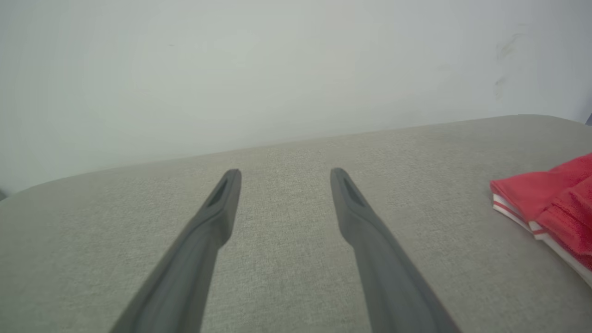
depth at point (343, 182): 9 cm
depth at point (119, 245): 22 cm
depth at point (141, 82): 48 cm
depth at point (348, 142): 39 cm
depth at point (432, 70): 58 cm
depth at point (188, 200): 27 cm
